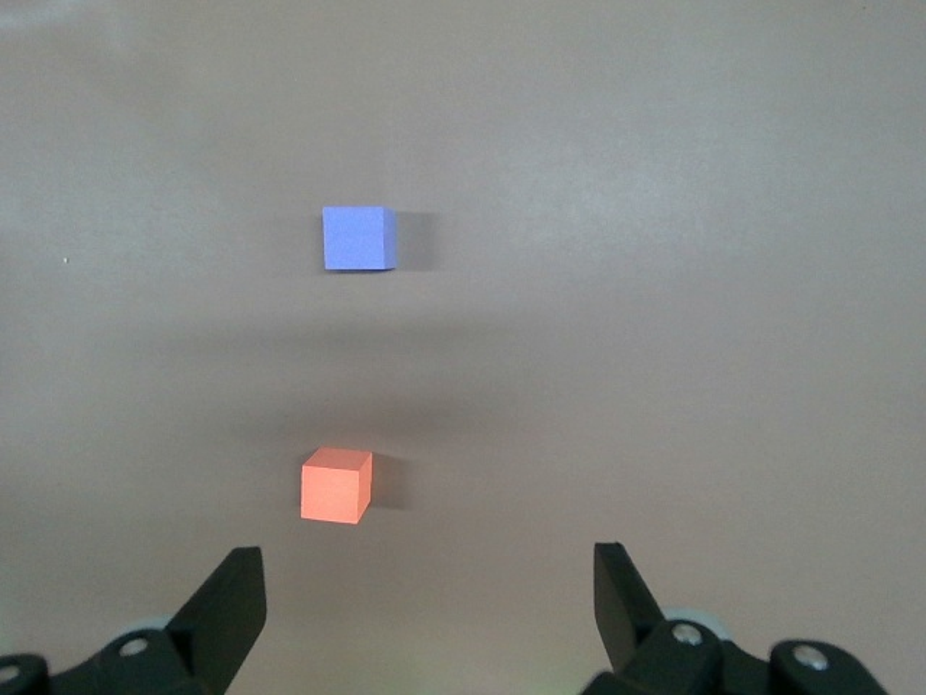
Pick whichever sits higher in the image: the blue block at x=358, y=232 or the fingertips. The blue block at x=358, y=232 is higher in the image.
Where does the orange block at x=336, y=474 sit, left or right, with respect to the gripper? Hmm, left.
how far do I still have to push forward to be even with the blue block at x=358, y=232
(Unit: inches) 15.4 inches along the approach axis.
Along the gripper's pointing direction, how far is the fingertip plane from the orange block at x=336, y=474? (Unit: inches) Around 16.3 inches forward.
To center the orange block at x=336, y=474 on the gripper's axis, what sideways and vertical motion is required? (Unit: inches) Move 4.8 inches left and 4.7 inches down.
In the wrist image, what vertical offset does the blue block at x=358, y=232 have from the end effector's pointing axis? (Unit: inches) Jog 5.0 inches up.
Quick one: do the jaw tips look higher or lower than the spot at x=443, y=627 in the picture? The jaw tips are higher in the picture.
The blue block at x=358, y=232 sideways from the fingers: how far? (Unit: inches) Probably 3.5 inches left.
